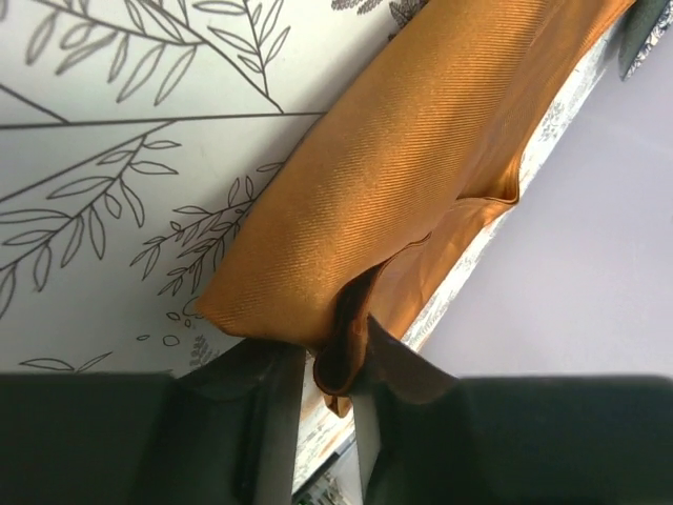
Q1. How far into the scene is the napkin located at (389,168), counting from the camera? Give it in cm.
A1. 10

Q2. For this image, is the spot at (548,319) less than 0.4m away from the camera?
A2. No.

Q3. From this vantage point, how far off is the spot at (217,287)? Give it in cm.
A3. 9

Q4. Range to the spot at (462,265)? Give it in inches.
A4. 18

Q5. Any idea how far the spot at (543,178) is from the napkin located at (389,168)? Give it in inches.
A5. 20

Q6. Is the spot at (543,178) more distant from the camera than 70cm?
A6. No.

